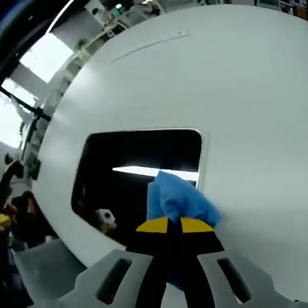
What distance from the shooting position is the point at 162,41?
0.967ft

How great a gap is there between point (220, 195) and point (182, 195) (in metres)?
0.04

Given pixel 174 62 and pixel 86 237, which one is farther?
pixel 174 62

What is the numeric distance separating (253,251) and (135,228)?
0.14 metres

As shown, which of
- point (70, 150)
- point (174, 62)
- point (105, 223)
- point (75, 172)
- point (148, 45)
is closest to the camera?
point (105, 223)

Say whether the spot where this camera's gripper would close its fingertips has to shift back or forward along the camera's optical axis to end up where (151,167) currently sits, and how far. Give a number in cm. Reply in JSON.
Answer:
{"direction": "forward", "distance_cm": 3.7}

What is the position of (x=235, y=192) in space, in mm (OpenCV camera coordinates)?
(79, 38, 112)

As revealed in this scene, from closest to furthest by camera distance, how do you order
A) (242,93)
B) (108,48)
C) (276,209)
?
(276,209) → (242,93) → (108,48)

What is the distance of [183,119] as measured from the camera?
0.17 metres

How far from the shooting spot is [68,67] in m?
3.12

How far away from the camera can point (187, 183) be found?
0.13 meters

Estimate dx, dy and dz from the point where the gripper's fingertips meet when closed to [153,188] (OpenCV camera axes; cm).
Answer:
(-2.5, -2.3, 1.2)

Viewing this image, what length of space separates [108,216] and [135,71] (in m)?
0.30

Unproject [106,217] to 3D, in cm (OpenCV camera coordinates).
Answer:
(-7.1, 9.1, 17.1)

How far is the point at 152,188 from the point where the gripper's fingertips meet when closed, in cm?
3.7

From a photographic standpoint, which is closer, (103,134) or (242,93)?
(242,93)

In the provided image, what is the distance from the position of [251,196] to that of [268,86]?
156mm

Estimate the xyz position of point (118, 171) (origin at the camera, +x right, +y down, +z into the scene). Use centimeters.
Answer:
(-5.1, 2.4, 18.6)

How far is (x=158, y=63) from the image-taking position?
0.25 m

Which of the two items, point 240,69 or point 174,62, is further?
point 174,62

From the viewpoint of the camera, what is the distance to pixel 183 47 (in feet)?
0.78

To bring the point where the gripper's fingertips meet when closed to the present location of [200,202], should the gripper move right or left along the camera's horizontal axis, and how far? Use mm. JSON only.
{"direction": "right", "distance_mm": 18}

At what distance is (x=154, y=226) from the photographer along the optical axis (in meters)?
0.09

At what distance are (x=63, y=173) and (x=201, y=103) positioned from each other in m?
0.34

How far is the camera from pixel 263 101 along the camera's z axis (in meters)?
0.12

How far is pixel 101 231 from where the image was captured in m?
0.17
